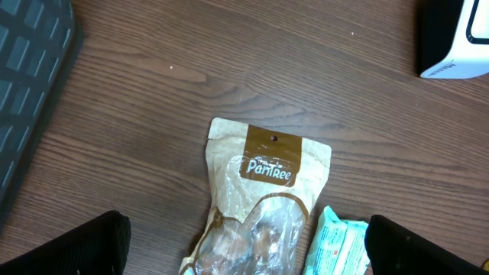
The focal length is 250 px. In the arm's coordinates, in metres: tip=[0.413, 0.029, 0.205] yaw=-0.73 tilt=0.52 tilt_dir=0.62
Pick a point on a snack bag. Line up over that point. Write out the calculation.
Snack bag: pixel (269, 164)
Spot straight below the gripper: (223, 176)
Offset right in the picture ≈ 0.052 m
Offset up in the picture ≈ 0.013 m
Picture right, in the arm's axes = (cos(yaw), sin(yaw)) = (cos(-0.73), sin(-0.73)) = (0.745, -0.667)
Picture up, in the arm's axes = (-sin(yaw), cos(yaw)) = (0.667, 0.745)
Move = offset right × picture right + offset up × picture up = 0.052 × (0.745, -0.667) + 0.013 × (0.667, 0.745) = (0.047, -0.025) m
Target = tip + move = (0.413, 0.029) + (0.047, -0.025) = (0.460, 0.004) m
Length of the move = √(0.047² + (-0.025)²) = 0.053 m
Lined up before moving (within 0.02 m)? 0.053 ≥ 0.02, so no
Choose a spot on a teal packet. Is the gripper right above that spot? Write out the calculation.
Teal packet: pixel (337, 256)
Spot straight below the gripper: (223, 176)
Offset right in the picture ≈ 0.134 m
Offset up in the picture ≈ -0.095 m
Picture right, in the arm's axes = (cos(yaw), sin(yaw)) = (cos(-0.73), sin(-0.73)) = (0.745, -0.667)
Picture up, in the arm's axes = (-sin(yaw), cos(yaw)) = (0.667, 0.745)
Move = offset right × picture right + offset up × picture up = 0.134 × (0.745, -0.667) + (-0.095) × (0.667, 0.745) = (0.036, -0.160) m
Target = tip + move = (0.413, 0.029) + (0.036, -0.160) = (0.449, -0.131) m
Length of the move = √(0.036² + (-0.160)²) = 0.164 m
Lined up (within 0.02 m)? 0.164 ≥ 0.02, so no
